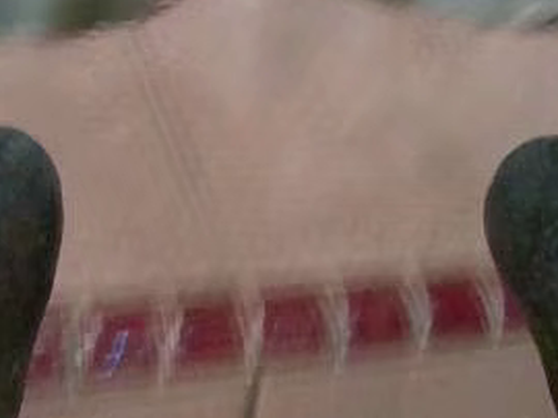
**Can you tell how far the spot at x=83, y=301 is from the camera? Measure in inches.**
7.1 inches

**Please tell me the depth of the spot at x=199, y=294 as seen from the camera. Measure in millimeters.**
188 millimeters

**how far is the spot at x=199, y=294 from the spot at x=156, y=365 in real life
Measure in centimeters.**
1.9 centimeters

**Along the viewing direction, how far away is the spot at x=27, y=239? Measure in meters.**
0.090 meters

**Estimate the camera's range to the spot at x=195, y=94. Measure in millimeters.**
269 millimeters

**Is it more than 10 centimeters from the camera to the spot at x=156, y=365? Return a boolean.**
True

